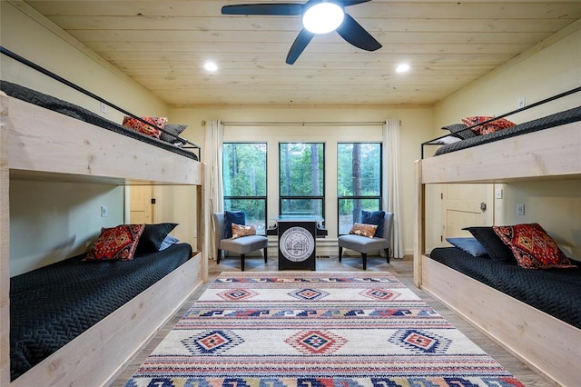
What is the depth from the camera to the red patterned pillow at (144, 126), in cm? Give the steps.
Edge pixels: (123, 117), (163, 127)
True size across the view ≈ 37.2 cm
Size in pixels = √((163 − 123)² + (127 − 117)²) = 41 px
Focal length ≈ 260 px
Distance = focal length × true size / size in pixels = 260 × 37.2 / 41 = 235.9 cm
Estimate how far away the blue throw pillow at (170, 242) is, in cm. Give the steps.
Edge pixels: (159, 250), (179, 239)
True size across the view ≈ 24.9 cm
Size in pixels = √((179 − 159)² + (250 − 239)²) = 23 px
Distance = focal length × true size / size in pixels = 260 × 24.9 / 23 = 281.5 cm
